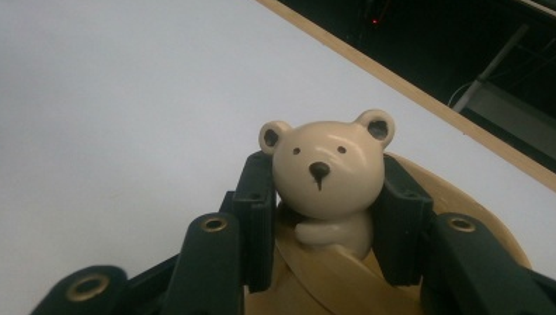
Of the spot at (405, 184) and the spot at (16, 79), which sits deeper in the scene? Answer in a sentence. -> The spot at (16, 79) is farther.
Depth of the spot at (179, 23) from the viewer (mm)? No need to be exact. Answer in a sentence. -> It's about 319 mm away.
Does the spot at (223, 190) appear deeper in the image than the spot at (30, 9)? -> No
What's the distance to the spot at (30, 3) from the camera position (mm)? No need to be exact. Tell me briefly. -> 262 mm.
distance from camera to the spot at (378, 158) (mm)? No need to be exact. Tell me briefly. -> 84 mm, roughly.
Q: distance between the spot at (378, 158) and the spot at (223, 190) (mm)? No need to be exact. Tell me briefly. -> 118 mm
